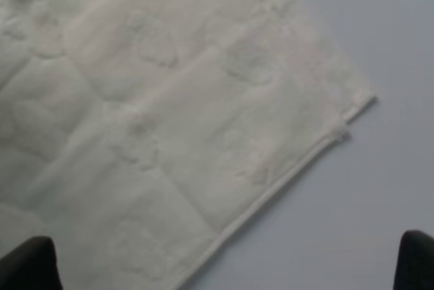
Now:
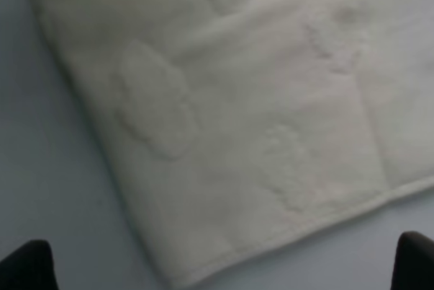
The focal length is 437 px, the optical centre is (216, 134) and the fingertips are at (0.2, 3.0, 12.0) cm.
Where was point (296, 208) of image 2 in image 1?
[157, 276]
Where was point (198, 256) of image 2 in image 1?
out of view
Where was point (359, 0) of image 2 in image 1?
[142, 116]
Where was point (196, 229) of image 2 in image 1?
out of view
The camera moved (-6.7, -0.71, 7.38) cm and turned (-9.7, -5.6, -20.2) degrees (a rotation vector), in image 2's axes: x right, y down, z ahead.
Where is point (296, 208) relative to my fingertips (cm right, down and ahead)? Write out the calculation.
Match in image 1: (157, 276)
Lens distortion: small
Corrected for the turn = (157, 276) rotated by (9.7, 5.6, 20.2) degrees = (170, 178)
Disparity in x = 170 - 296 = -126 px
Pixels from centre = 170 - 216 = -46 px
Depth = (focal length · move right - pixels from centre · move ahead) / disparity = (437 · (-6.7) - (-46) · 7.38) / (-126) = (-2927.9 - (-339.48)) / (-126) = -2588.42 / (-126) = 20.5 cm
Right of the camera = (x - centre x) · depth / focal length = (296 - 216) · 20.5 / 437 = 3.8 cm
Down from the camera = (y - centre y) · depth / focal length = (208 - 134) · 20.5 / 437 = 3.5 cm
Offset = (right, down, depth) - fingertips = (3.8, 3.5, 20.5) - (0.2, 3.0, 12.0) = (3.6, 0.5, 8.5) cm
Between the fingers? no
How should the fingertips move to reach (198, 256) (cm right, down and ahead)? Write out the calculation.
Match in image 1: out of view, so can't triangulate
Depth by eye ≈ 20.0 cm
Right of the camera = (x - centre x) · depth / focal length = (198 - 216) · 20.0 / 437 = -0.8 cm
Down from the camera = (y - centre y) · depth / focal length = (256 - 134) · 20.0 / 437 = 5.6 cm
Offset = (right, down, depth) - fingertips = (-0.8, 5.6, 20.0) - (0.2, 3.0, 12.0) = (-1.0, 2.6, 8.0) cm
Between the fingers? no
